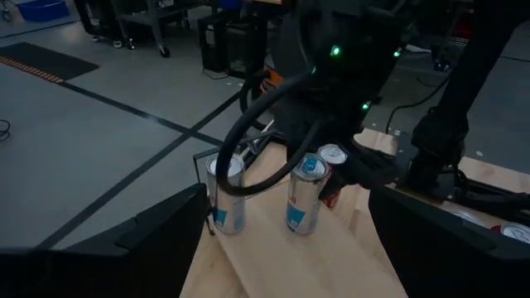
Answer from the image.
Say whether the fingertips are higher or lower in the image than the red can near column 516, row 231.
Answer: higher
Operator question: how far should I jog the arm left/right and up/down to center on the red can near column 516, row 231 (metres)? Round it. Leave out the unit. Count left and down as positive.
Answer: (-0.33, +0.17)
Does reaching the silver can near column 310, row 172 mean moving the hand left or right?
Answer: right
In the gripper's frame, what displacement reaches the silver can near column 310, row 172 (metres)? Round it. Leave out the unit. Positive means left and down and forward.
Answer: (-0.05, +0.10, +0.24)
